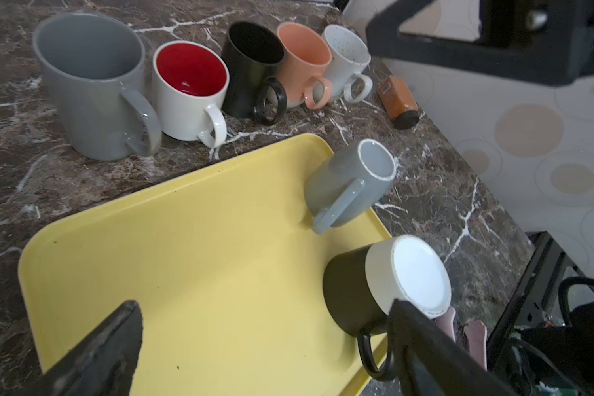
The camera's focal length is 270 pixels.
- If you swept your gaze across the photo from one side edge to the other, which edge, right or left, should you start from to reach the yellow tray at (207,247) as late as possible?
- right
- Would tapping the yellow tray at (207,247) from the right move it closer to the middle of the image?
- no
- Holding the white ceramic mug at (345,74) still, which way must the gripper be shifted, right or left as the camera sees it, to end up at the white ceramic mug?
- right
